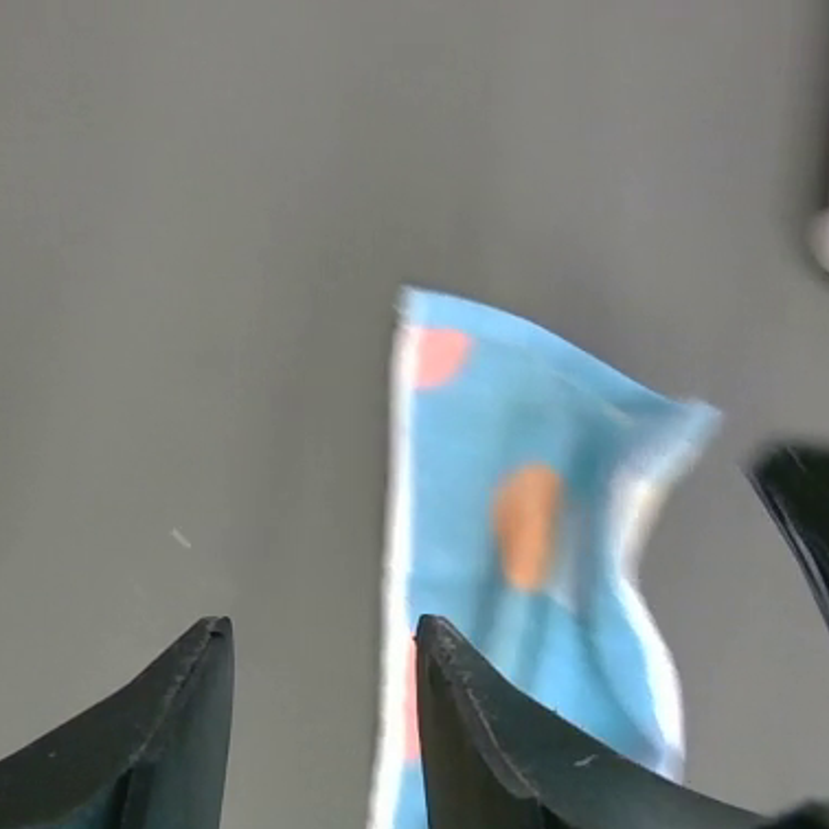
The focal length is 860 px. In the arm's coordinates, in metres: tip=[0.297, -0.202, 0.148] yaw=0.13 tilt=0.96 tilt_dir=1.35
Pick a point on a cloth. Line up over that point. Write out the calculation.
Cloth: pixel (536, 459)
Going straight down, the gripper lands at: (137, 592)
Offset right in the image ≈ 0.151 m
Offset up in the image ≈ 0.047 m
Image right, in the arm's axes = (cos(yaw), sin(yaw)) = (cos(0.13), sin(0.13)) = (0.992, 0.130)
Image up, in the arm's axes = (-sin(yaw), cos(yaw)) = (-0.130, 0.992)
Move = offset right × image right + offset up × image up = 0.151 × (0.992, 0.130) + 0.047 × (-0.130, 0.992) = (0.144, 0.066) m
New position = tip + move = (0.297, -0.202) + (0.144, 0.066) = (0.441, -0.136) m
Distance to move = √(0.144² + 0.066²) = 0.158 m
Lined up already (within 0.02 m)? 0.158 ≥ 0.02, so no
